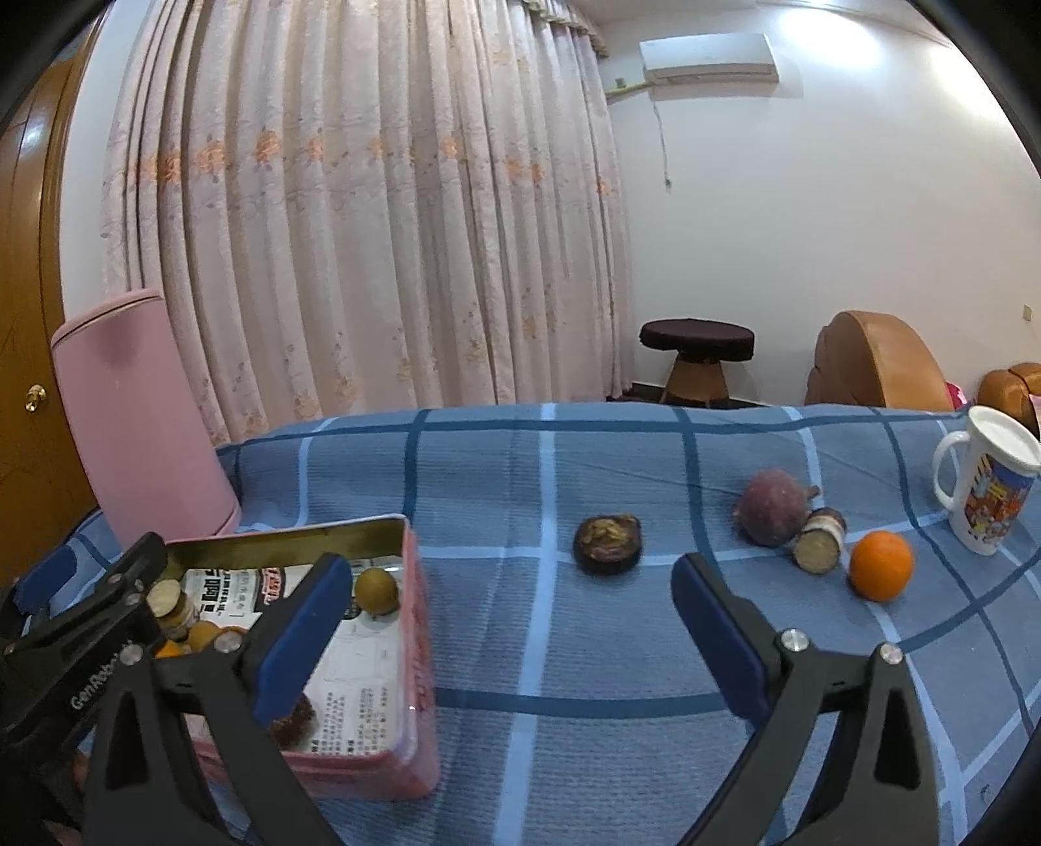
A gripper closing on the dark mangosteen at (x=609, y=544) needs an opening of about 42 mm.
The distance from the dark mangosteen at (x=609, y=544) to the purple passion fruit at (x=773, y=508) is 106 mm.
